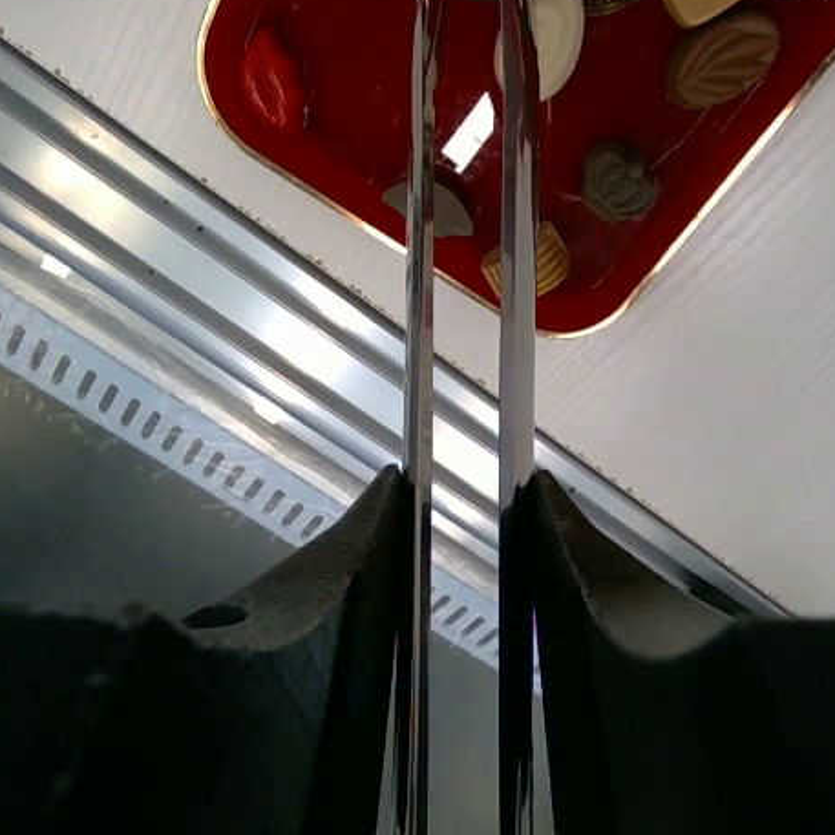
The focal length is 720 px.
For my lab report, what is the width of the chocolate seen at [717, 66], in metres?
I'd say 0.023 metres.
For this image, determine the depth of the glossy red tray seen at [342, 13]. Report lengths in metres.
It's 0.232 metres away.
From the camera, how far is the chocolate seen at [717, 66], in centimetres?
Estimated at 21.6 centimetres.
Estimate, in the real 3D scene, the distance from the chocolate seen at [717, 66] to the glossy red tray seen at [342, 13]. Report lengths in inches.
Around 4.7 inches, point to point.
